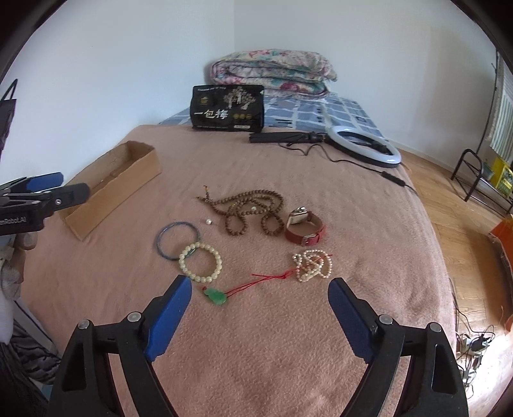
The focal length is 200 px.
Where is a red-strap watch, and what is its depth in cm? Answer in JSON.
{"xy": [300, 215], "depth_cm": 29.8}
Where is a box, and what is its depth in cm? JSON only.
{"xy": [125, 162], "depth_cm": 44.8}
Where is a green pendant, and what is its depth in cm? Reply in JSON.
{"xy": [218, 297], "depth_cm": 22.4}
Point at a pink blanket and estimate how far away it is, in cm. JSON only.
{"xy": [269, 352], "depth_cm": 18.1}
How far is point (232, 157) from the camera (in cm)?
45.4
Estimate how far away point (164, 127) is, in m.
0.624
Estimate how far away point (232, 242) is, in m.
0.282
